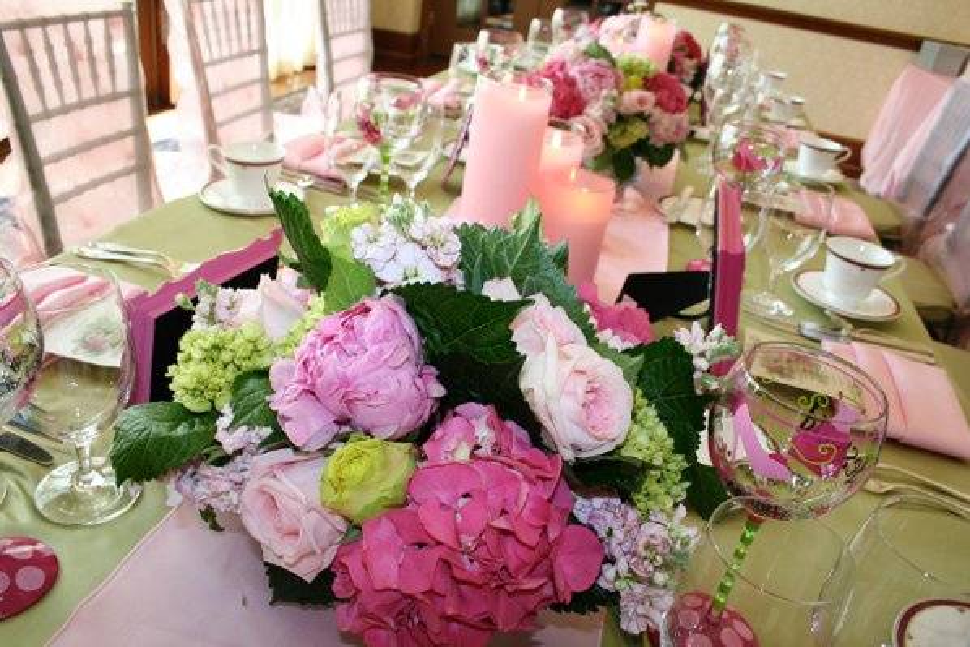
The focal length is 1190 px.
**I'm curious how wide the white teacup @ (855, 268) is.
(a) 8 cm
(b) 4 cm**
a

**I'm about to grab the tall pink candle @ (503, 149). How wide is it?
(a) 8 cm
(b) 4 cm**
a

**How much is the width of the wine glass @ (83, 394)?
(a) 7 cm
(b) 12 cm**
a

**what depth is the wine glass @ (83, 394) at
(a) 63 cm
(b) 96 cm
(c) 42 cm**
b

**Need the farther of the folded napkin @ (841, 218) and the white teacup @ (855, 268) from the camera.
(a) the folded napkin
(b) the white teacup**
a

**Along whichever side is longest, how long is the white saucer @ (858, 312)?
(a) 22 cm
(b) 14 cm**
b

